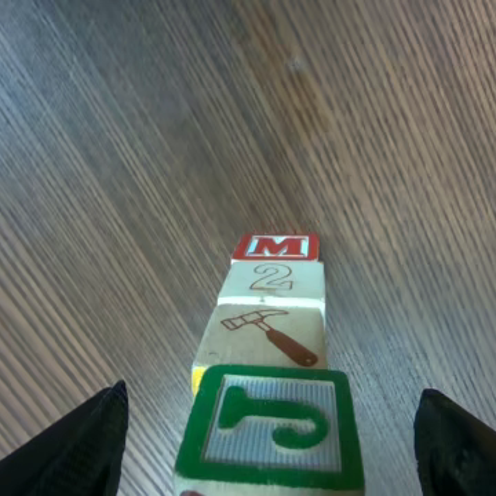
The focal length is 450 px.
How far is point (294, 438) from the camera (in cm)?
7.6
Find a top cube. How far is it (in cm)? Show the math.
Position in the image: (262, 247)
Edge pixels: (237, 247), (318, 247)
Size in pixels = 318 − 237 = 81 px
Real size ≈ 3.0 cm
Depth = focal length × real size ÷ size in pixels = 450 × 3.0 ÷ 81 = 16.7 cm
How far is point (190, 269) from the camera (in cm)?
19.0
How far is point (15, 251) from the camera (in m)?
0.19
